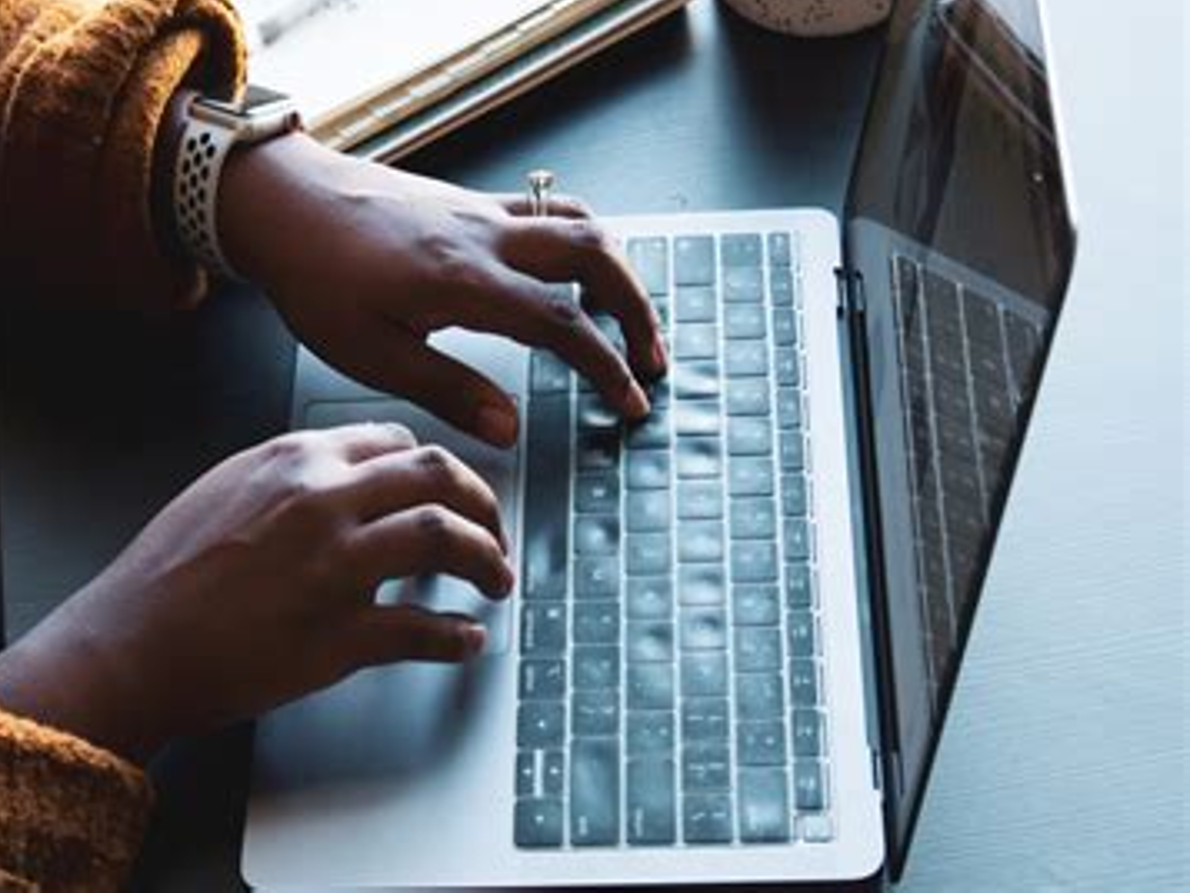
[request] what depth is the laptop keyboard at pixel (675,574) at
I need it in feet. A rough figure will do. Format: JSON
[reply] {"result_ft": 5}
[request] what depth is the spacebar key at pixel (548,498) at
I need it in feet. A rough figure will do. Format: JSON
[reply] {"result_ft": 5}
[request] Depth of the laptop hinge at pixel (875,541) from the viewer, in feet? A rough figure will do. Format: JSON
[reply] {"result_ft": 5}
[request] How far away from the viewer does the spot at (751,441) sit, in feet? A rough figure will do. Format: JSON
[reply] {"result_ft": 5}
